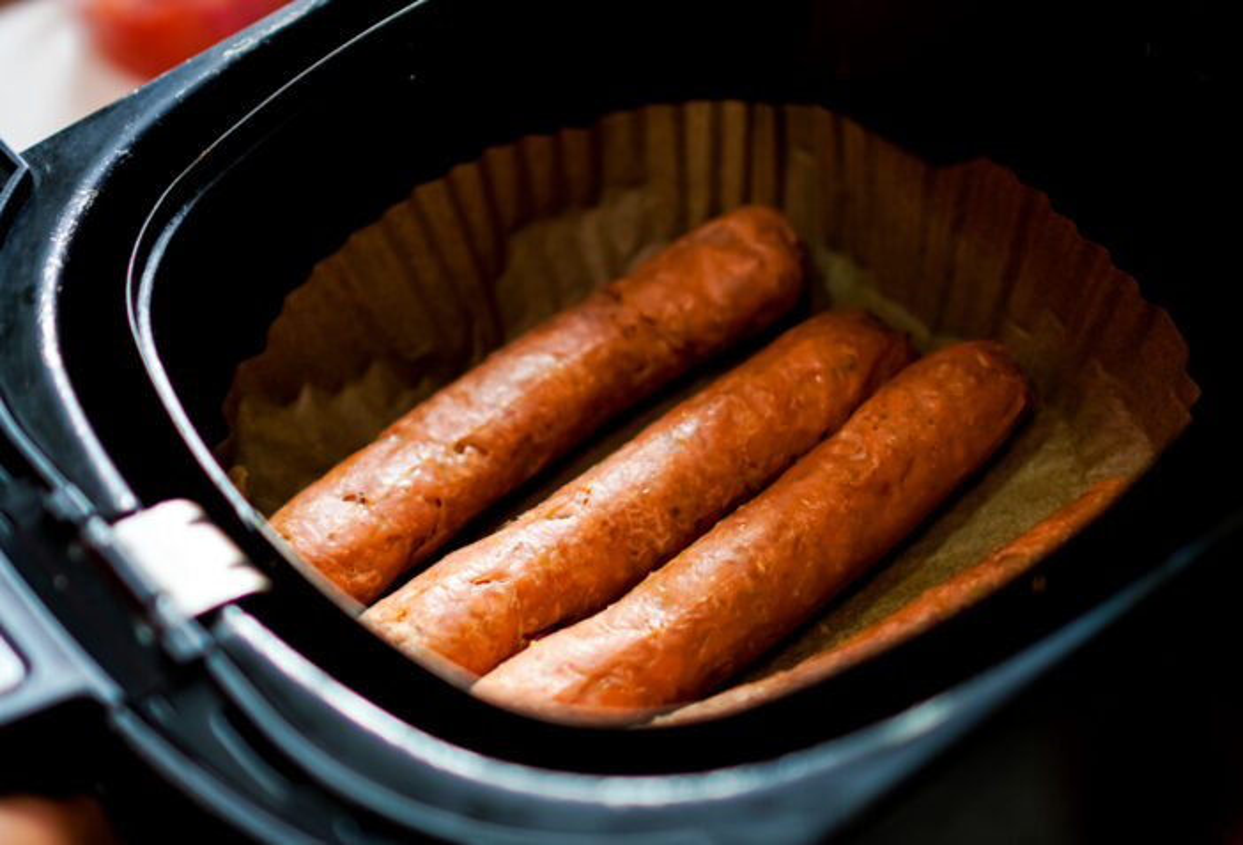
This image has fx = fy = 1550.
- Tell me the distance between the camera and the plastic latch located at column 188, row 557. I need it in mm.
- About 232 mm
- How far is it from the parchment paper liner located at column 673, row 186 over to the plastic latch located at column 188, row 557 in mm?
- About 167 mm
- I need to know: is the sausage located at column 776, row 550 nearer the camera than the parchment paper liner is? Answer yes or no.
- Yes
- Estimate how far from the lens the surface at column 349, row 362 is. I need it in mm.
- About 338 mm
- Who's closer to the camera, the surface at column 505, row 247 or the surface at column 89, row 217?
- The surface at column 89, row 217
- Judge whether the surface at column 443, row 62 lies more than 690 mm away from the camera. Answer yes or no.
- No
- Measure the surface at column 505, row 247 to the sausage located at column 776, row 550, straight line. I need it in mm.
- About 101 mm
